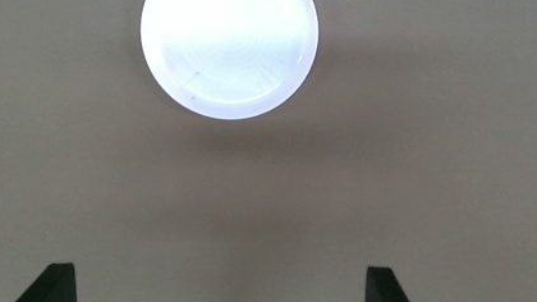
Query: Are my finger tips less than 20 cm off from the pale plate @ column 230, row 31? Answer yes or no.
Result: No.
